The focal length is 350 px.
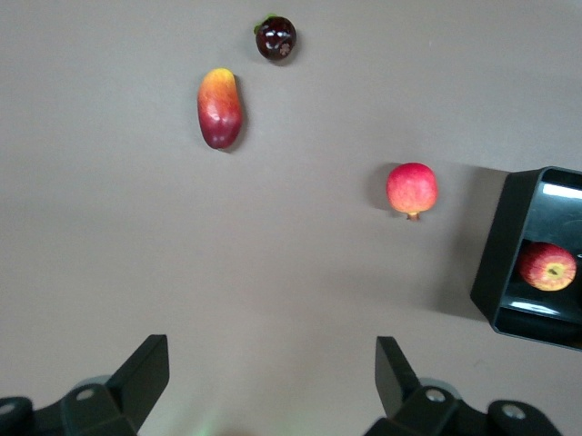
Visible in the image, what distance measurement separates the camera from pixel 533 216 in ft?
1.863

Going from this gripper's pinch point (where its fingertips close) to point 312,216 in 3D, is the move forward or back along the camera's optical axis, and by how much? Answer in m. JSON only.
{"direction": "forward", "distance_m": 0.432}

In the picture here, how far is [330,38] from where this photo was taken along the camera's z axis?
1.798 feet

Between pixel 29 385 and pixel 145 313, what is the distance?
29.5cm

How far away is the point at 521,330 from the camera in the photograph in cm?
52.0

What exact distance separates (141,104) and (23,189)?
272 millimetres

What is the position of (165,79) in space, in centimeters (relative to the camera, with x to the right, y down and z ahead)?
(-21.3, -23.6, 58.0)

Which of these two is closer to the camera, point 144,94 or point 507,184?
point 507,184

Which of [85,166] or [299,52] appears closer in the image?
[299,52]

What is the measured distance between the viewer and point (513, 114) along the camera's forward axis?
0.544 meters

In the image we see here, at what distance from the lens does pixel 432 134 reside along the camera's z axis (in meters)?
0.559

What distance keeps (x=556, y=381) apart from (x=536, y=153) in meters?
0.398

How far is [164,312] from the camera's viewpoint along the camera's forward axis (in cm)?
64.6

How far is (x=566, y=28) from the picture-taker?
51.9cm

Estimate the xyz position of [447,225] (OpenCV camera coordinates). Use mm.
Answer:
(255, 6, 581)

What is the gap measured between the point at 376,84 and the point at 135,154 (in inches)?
16.47

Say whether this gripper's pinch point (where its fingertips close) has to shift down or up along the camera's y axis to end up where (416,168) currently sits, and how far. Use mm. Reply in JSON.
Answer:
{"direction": "up", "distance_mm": 140}

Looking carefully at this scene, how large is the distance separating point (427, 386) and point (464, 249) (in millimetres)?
533

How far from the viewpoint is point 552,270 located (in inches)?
20.33

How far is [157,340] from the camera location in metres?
0.143

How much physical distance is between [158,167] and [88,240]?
0.628ft

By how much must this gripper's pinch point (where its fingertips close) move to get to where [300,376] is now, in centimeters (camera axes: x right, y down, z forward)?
(2.2, 22.2, 48.1)

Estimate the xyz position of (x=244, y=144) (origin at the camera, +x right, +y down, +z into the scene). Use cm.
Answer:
(-8.3, -12.8, 58.7)

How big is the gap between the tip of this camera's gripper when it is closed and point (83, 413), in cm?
8.4

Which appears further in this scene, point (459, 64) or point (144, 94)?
point (144, 94)
